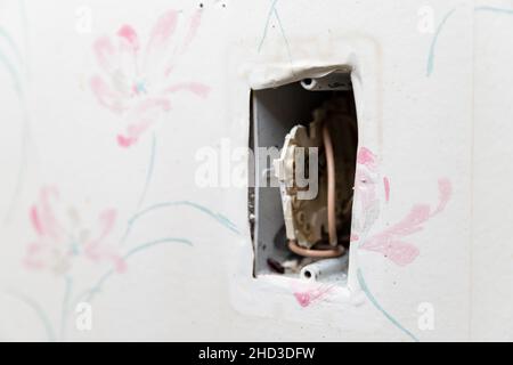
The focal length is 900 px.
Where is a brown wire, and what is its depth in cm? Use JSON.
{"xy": [330, 185], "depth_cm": 39.8}
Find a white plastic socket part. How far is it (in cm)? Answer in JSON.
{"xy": [295, 189], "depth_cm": 39.7}
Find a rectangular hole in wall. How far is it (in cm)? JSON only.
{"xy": [281, 173], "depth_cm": 39.0}
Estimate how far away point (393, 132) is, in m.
0.364
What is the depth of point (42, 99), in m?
0.434
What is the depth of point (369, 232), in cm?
37.2
